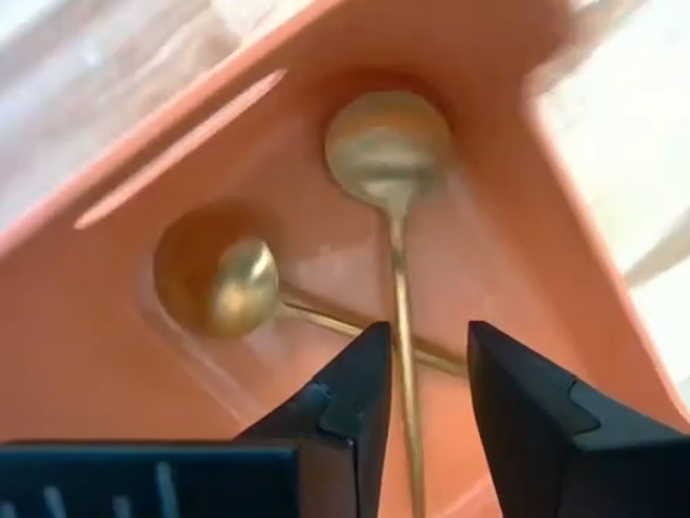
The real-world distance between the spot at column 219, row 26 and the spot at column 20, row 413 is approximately 0.136 metres.
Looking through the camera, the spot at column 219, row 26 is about 0.139 metres away.
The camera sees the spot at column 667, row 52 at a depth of 0.169 metres.
